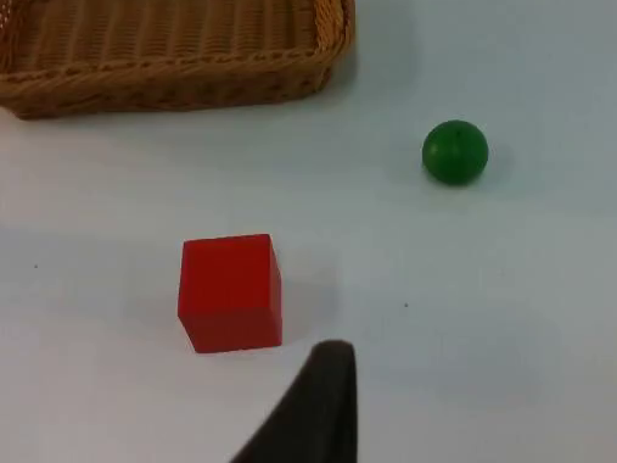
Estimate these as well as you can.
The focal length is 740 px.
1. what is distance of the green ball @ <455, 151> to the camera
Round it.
0.48 m
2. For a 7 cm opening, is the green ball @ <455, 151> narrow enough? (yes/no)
yes
